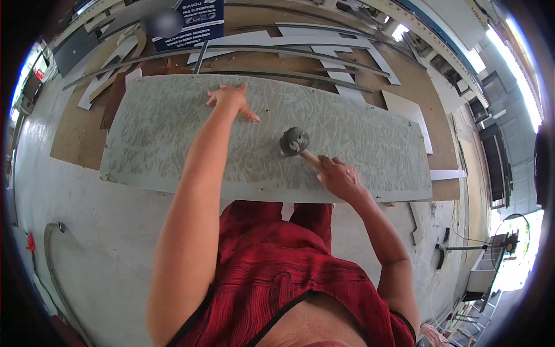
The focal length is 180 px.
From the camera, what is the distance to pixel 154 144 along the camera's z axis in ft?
1.24

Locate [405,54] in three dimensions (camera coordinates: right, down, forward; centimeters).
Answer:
(98.3, -85.4, 90.9)

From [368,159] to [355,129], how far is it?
0.345ft

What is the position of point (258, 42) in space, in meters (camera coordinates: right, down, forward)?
(-0.083, -0.491, 0.587)

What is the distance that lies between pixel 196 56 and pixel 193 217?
608mm

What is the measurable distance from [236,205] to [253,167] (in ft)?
0.58

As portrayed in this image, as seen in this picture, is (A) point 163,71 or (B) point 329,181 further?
(A) point 163,71

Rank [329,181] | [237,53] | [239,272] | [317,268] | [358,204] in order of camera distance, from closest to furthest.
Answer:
1. [239,272]
2. [317,268]
3. [358,204]
4. [329,181]
5. [237,53]

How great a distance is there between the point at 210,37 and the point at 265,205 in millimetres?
687

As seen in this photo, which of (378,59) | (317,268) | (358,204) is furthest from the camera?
(378,59)

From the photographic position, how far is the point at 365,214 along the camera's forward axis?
33.9 cm

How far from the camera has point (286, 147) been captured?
0.38 metres

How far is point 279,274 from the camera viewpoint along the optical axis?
207 millimetres

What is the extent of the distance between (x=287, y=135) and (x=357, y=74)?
0.54m

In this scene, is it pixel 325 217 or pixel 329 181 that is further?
pixel 325 217

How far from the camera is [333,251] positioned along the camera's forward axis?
3.254ft

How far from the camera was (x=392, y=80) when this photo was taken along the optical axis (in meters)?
0.70

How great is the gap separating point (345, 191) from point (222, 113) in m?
0.30

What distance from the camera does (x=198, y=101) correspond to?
1.441 ft

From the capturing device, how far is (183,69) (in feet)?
1.64

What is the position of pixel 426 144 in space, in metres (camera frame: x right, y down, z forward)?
(0.714, -0.099, 0.635)

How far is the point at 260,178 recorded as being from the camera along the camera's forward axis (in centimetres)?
41.8

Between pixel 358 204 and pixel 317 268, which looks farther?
pixel 358 204
